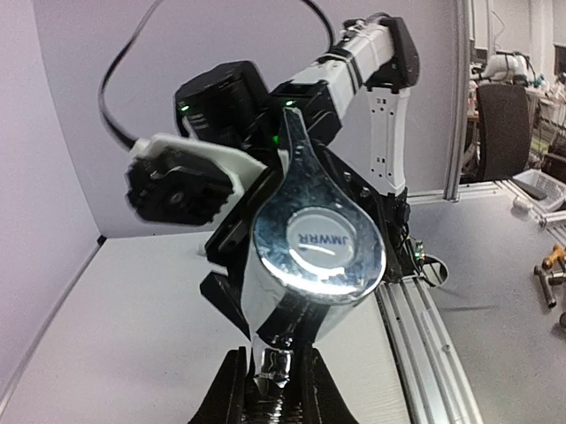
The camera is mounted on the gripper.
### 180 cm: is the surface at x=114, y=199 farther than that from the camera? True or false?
False.

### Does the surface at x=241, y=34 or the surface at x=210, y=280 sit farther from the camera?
Looks like the surface at x=241, y=34.

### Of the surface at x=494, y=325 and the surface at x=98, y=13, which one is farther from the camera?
The surface at x=98, y=13 is farther.

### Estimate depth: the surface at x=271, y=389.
6.9 cm from the camera.

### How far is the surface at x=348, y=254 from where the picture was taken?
That's 6.7 cm.

